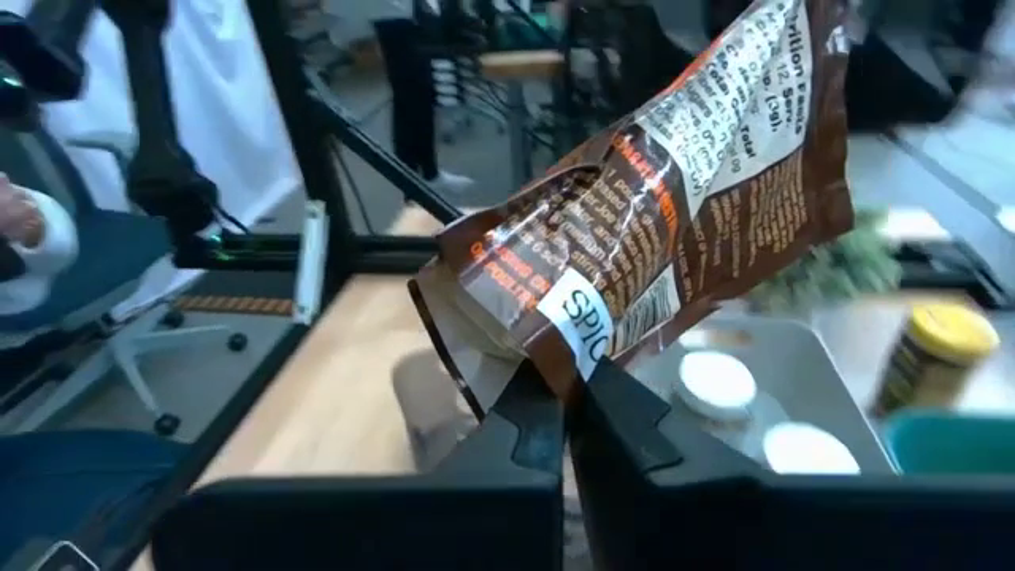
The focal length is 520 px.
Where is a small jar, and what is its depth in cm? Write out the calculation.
Pixel: (801, 451)
Edges: (762, 447), (847, 449)
Span in pixels = √((847 − 762)² + (449 − 447)²) = 85 px
True span ≈ 4.5 cm
Depth = focal length × true span ÷ span in pixels = 520 × 4.5 ÷ 85 = 27.5 cm
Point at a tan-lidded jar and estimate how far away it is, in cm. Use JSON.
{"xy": [949, 338], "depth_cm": 34.6}
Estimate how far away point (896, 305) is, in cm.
54.6
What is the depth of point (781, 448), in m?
0.29
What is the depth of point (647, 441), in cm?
6.5
